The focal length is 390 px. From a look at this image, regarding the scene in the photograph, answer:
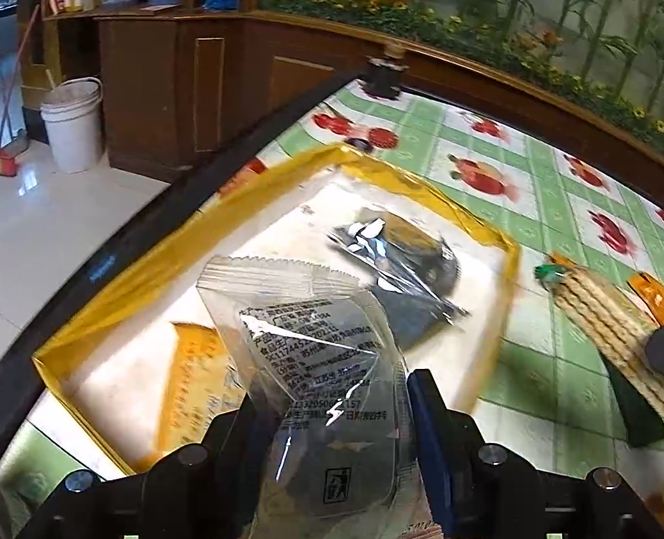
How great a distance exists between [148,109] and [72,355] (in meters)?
1.483

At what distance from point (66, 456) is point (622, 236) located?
624 millimetres

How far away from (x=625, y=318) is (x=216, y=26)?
4.766ft

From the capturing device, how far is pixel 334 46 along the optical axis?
116.8 centimetres

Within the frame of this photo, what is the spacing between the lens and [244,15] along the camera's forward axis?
1146mm

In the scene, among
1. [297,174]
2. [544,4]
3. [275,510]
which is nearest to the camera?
[275,510]

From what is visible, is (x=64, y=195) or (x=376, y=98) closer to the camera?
(x=376, y=98)

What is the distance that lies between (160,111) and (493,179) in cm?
134.3

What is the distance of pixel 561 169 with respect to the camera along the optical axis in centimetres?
54.3

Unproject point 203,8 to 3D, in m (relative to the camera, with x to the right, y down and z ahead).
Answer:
(-0.475, -0.958, 1.162)

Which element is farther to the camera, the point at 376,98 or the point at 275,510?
the point at 376,98

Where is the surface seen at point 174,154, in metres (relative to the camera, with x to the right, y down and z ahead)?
(-0.636, -0.465, 1.455)

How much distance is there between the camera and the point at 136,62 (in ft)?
3.995

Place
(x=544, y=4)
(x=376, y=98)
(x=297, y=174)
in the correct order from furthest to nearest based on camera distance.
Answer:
(x=544, y=4), (x=376, y=98), (x=297, y=174)

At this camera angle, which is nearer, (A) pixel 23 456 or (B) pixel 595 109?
(A) pixel 23 456

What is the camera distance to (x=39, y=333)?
19.5cm

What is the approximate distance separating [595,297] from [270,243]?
0.218 m

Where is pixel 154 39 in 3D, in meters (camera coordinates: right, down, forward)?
(-0.641, -0.828, 1.138)

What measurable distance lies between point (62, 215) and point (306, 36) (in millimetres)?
1174

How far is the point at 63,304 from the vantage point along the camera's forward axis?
0.215 meters

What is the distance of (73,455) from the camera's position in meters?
0.155

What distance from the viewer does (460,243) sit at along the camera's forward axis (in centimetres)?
32.1

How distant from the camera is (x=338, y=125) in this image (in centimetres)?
47.2
